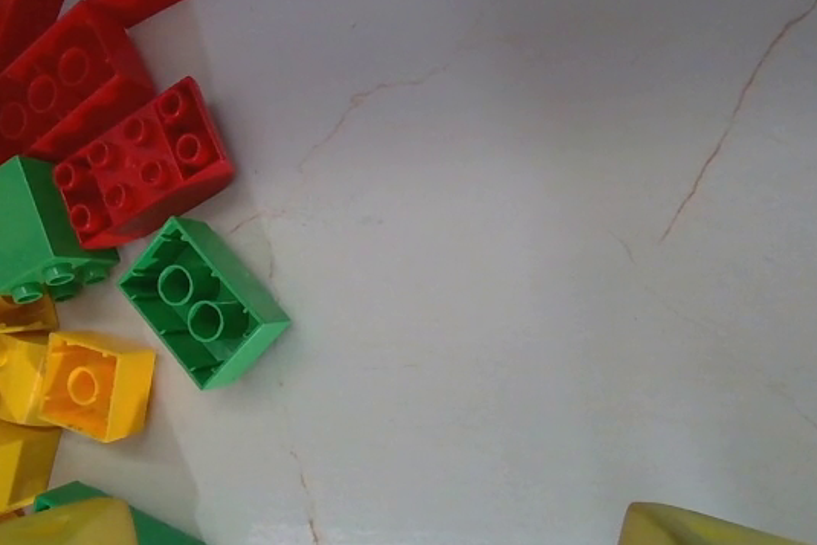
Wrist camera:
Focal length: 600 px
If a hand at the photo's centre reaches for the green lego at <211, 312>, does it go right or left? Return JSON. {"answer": "left"}
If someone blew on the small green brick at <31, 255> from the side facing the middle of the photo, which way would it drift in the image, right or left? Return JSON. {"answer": "left"}
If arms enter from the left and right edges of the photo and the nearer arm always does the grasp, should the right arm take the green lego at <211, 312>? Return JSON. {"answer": "no"}
